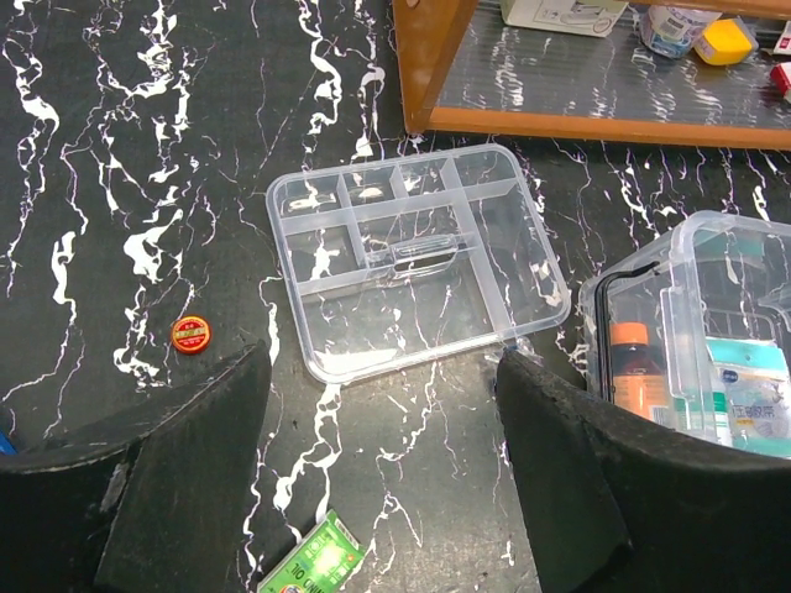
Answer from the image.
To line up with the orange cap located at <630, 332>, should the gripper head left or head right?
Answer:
right
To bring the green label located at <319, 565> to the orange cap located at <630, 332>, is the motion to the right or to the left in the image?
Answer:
right
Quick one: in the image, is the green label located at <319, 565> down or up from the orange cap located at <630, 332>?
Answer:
down
